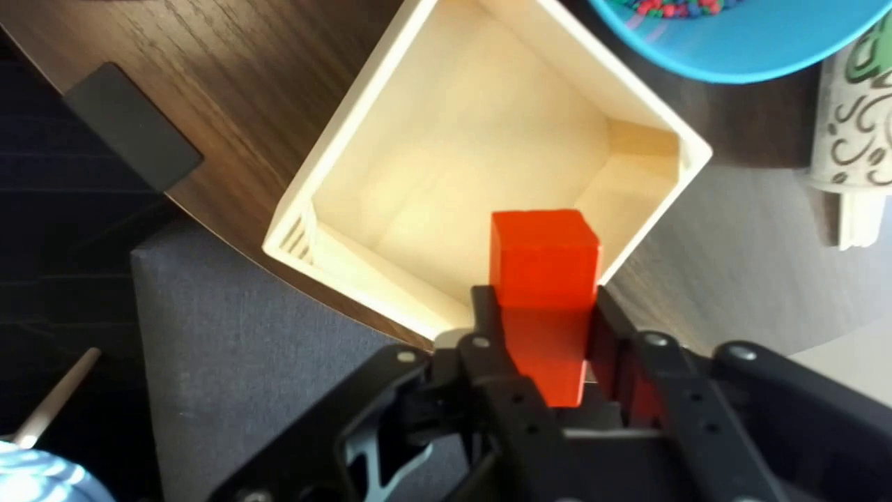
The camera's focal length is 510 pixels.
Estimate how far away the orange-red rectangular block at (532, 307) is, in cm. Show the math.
Actual size: about 2.8 cm
Endpoints: (498, 306), (592, 309)
Size in pixels = sqrt((592 - 498)^2 + (309 - 306)^2) = 94 px
Distance from the camera = focal length * actual size / size in pixels = 510 * 2.8 / 94 = 15.2 cm
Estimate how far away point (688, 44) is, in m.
0.21
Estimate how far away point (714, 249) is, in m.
0.31
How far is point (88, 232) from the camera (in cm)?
116.5
